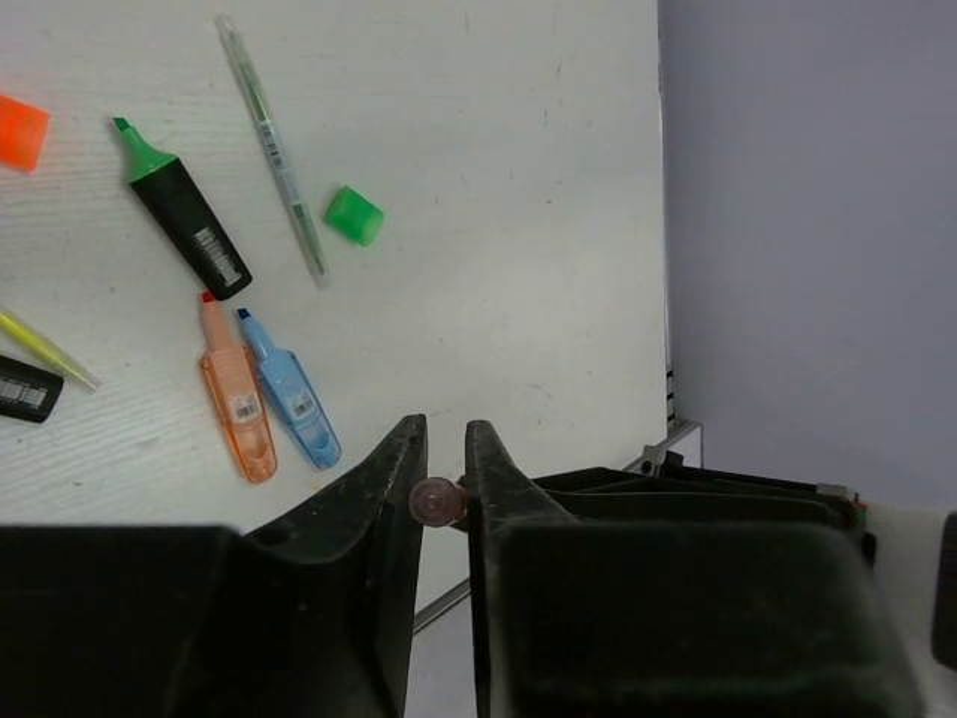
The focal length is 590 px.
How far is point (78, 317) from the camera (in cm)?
28.3
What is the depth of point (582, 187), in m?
0.535
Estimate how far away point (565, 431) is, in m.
0.571
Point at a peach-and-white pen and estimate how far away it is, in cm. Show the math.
Position in the image: (228, 362)
Opposite edges: (203, 294), (264, 479)
Span in pixels = sqrt((264 - 203)^2 + (479 - 294)^2) = 195 px
True span: about 11.4 cm
Depth = focal length * true span / span in pixels = 590 * 11.4 / 195 = 34.5 cm
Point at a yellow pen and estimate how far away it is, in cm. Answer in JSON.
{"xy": [45, 350], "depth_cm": 27.1}
